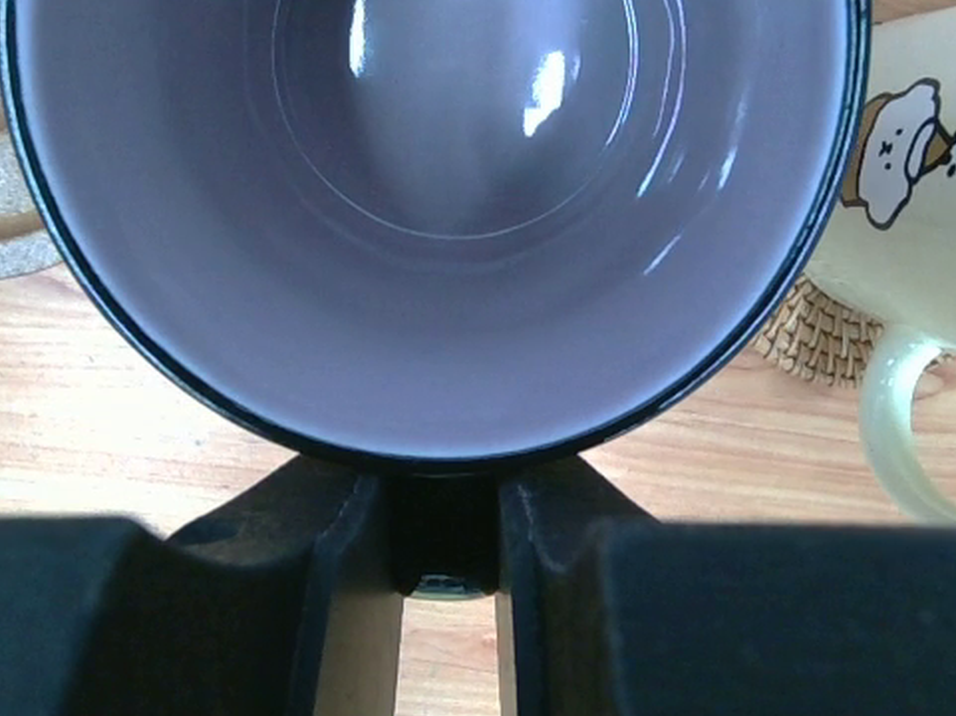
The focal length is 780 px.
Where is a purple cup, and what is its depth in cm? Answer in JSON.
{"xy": [434, 132], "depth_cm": 13.3}
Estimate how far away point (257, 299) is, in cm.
10.4
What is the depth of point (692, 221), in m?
0.106
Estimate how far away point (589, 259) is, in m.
0.120
